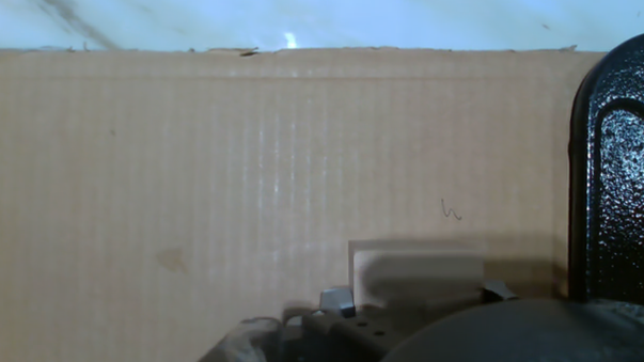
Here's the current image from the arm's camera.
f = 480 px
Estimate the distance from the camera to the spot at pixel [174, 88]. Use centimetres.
about 24.7 cm
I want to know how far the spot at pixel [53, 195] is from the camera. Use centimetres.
about 24.4 cm
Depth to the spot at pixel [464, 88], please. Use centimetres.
about 24.4 cm
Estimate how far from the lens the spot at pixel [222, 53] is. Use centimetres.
about 24.9 cm
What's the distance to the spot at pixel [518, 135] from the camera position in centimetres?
about 24.1 cm
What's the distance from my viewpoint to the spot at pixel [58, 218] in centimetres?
about 24.3 cm
